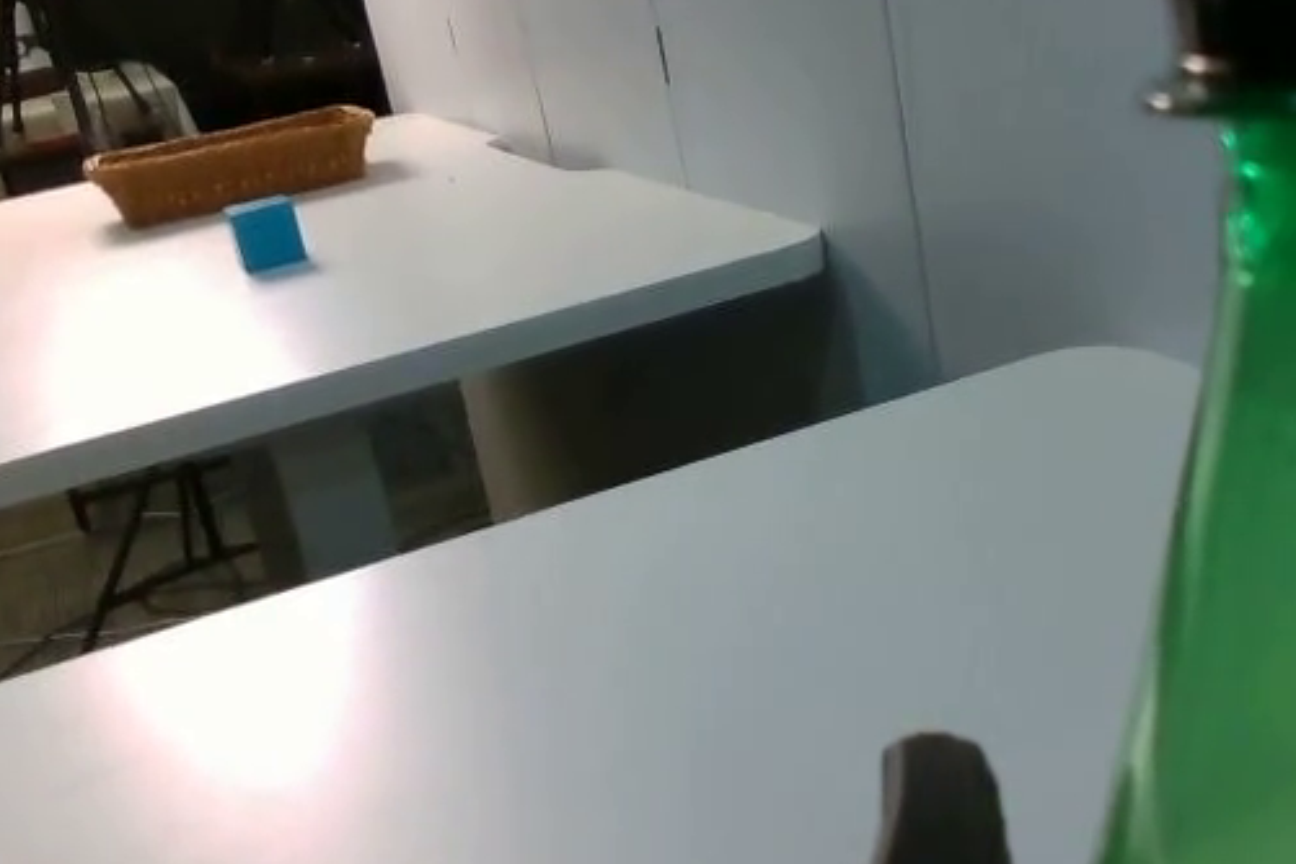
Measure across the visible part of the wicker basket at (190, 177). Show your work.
Real span ~ 26.4 cm
Edge pixels: (109, 194), (365, 141)
Span in pixels = sqrt((365 - 109)**2 + (194 - 141)**2) = 261 px
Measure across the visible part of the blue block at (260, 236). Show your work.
Real span ~ 5.1 cm
Edge pixels: (236, 243), (298, 226)
Span in pixels = sqrt((298 - 236)**2 + (243 - 226)**2) = 64 px
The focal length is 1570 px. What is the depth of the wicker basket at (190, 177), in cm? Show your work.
Distance = focal length * real span / span in pixels = 1570 * 26.4 / 261 = 158.8 cm
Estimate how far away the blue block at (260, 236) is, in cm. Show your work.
Distance = focal length * real span / span in pixels = 1570 * 5.1 / 64 = 125.1 cm
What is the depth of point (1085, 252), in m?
0.761
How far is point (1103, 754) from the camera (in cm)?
43.2
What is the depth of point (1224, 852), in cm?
11.6
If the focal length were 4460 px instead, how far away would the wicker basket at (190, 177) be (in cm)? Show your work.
Distance = focal length * real span / span in pixels = 4460 * 26.4 / 261 = 451.1 cm
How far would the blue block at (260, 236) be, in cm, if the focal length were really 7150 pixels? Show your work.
Distance = focal length * real span / span in pixels = 7150 * 5.1 / 64 = 569.8 cm
